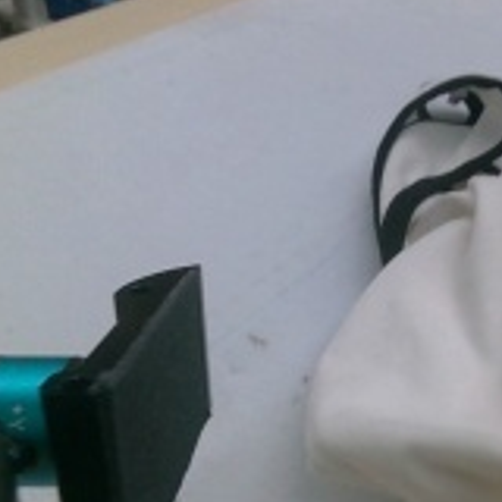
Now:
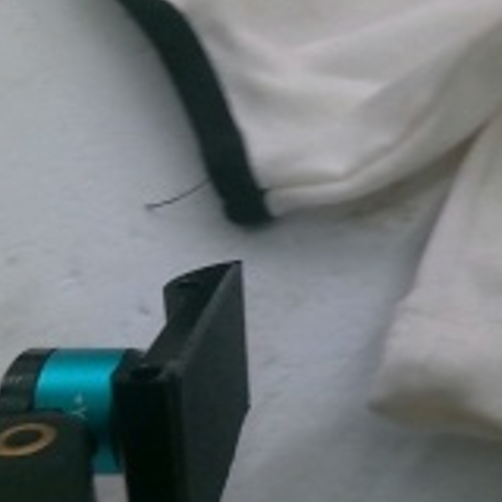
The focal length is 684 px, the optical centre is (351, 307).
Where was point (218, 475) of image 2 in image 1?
on the gripper
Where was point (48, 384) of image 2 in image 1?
on the gripper
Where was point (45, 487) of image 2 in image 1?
on the gripper
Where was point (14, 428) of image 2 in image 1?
on the gripper
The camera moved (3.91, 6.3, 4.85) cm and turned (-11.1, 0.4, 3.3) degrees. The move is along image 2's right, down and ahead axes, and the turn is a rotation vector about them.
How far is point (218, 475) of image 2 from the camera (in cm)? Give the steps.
In image 1: it moves with the camera, so can't triangulate
Depth ~ 8.3 cm
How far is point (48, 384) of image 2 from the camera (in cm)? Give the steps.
In image 1: it moves with the camera, so can't triangulate
Depth ~ 7.7 cm
